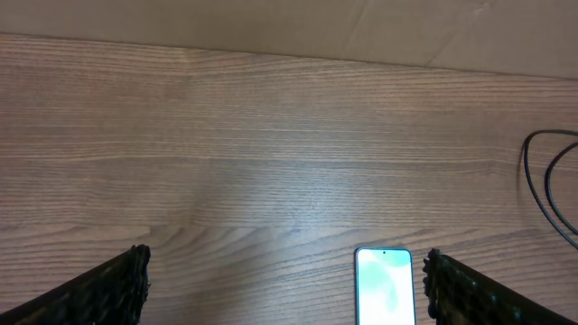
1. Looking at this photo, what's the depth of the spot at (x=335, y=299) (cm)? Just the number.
36.8
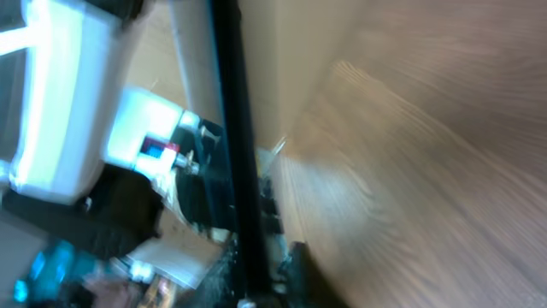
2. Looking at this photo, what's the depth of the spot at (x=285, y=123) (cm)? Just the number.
91.6
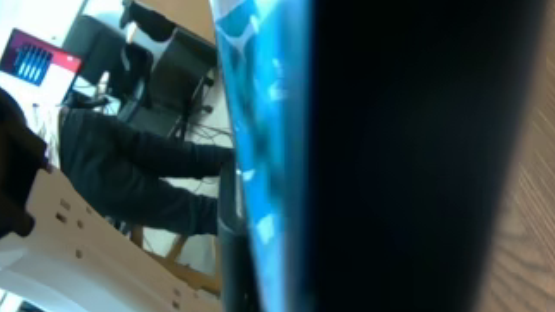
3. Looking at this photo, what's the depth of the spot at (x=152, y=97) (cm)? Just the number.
357.7
